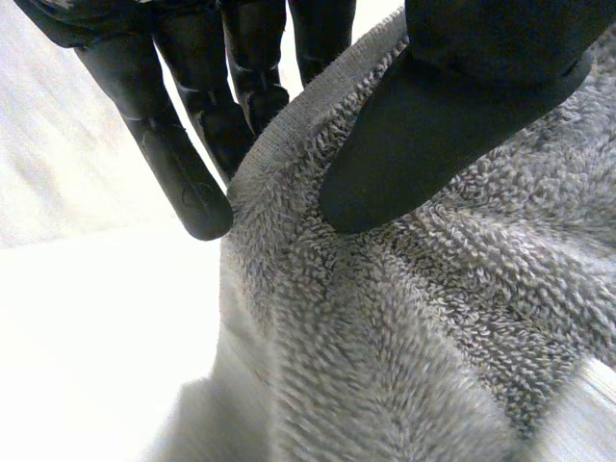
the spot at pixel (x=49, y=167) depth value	49 cm.
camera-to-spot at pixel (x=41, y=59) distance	46 cm.
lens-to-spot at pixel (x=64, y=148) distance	50 cm.
